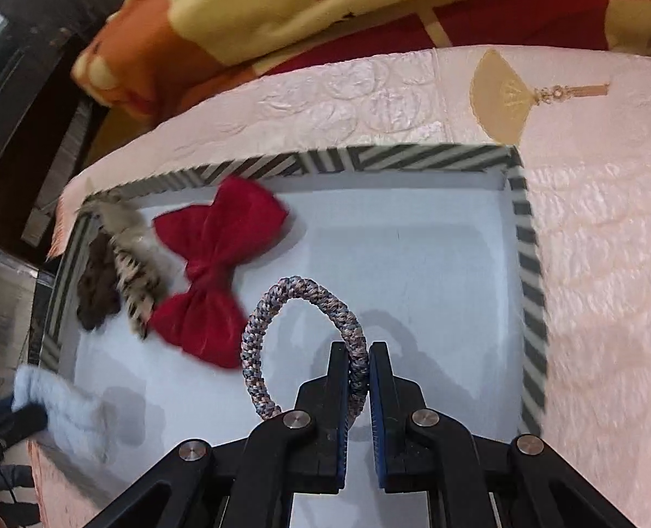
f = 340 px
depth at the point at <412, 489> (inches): 2.6
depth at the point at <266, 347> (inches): 6.8
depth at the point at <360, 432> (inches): 5.6
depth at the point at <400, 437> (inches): 3.0
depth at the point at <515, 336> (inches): 4.9
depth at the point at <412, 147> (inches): 5.7
